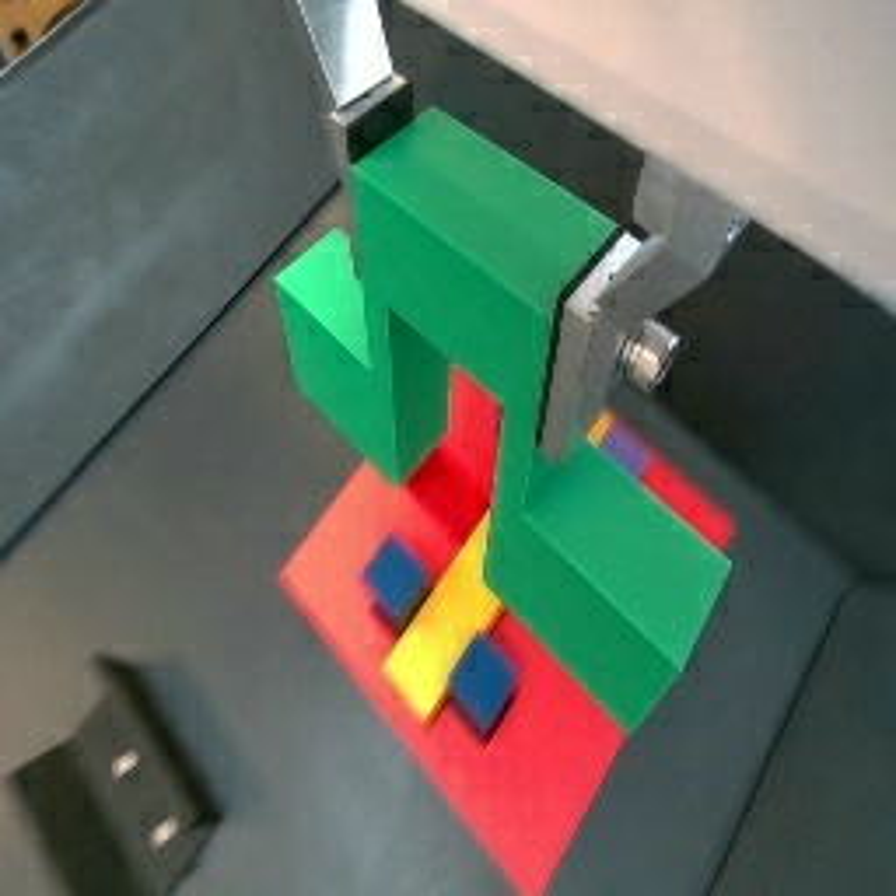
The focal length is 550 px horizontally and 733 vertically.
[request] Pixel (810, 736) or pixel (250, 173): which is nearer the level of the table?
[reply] pixel (810, 736)
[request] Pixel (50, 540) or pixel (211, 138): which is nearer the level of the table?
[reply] pixel (50, 540)
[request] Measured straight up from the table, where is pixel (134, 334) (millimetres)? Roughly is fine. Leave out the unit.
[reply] 30
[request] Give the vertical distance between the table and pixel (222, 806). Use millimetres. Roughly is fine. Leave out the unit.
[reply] 0
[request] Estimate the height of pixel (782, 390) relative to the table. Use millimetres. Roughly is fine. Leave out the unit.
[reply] 82
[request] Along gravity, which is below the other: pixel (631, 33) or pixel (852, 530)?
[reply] pixel (852, 530)
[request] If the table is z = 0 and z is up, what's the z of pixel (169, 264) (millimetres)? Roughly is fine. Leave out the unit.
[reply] 41
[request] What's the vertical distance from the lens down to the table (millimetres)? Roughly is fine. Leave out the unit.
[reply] 430
